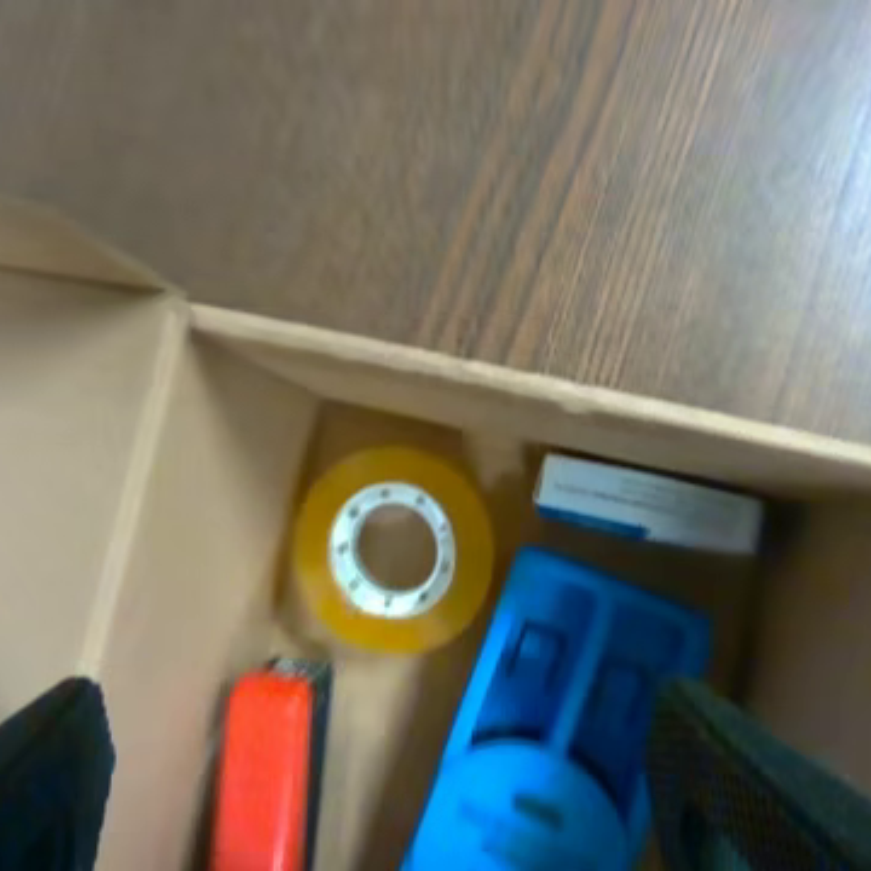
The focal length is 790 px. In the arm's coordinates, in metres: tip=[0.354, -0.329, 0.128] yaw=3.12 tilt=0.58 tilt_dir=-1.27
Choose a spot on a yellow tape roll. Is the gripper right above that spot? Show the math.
Yellow tape roll: at (381, 618)
Going straight down, the gripper lands at: (471, 603)
Offset right in the image ≈ -0.025 m
Offset up in the image ≈ -0.005 m
Image right, in the arm's axes = (cos(yaw), sin(yaw)) = (cos(3.12), sin(3.12)) = (-1.000, 0.022)
Image up, in the arm's axes = (-sin(yaw), cos(yaw)) = (-0.022, -1.000)
Move = offset right * image right + offset up * image up = -0.025 * (-1.000, 0.022) + (-0.005) * (-0.022, -1.000) = (0.025, 0.004) m
New position = tip + move = (0.354, -0.329) + (0.025, 0.004) = (0.379, -0.325) m
Distance to move = sqrt(0.025^2 + 0.004^2) = 0.025 m
Lined up (within 0.02 m)? 0.025 >= 0.02, so no
